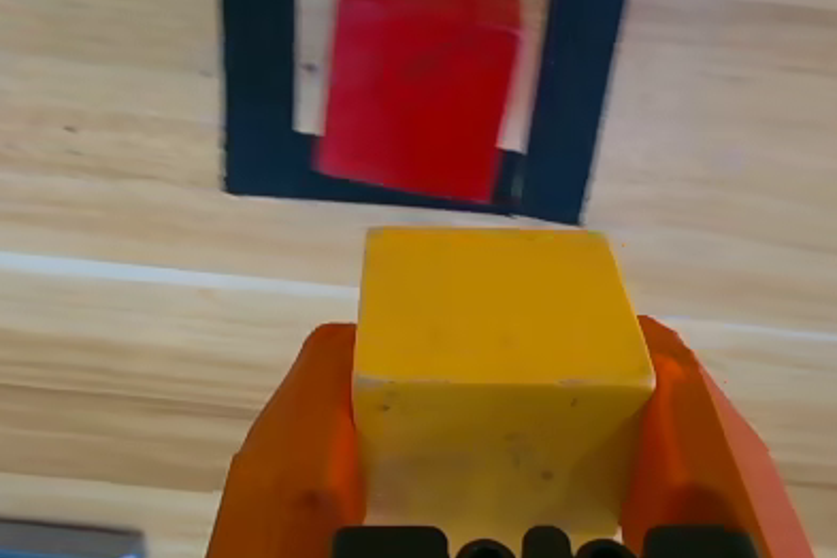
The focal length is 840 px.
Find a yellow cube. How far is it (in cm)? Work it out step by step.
Location: (499, 356)
Opposite edges: (352, 388), (650, 395)
Size in pixels = √((650 - 352)² + (395 - 388)²) = 298 px
True size ≈ 4.0 cm
Depth = focal length × true size / size in pixels = 840 × 4.0 / 298 = 11.3 cm
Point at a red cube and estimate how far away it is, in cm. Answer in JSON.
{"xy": [416, 81], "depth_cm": 17.7}
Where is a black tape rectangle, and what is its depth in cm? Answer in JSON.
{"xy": [258, 3], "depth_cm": 21.0}
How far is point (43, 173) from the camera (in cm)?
23.6
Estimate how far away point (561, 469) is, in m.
0.12
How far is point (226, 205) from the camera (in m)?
0.24
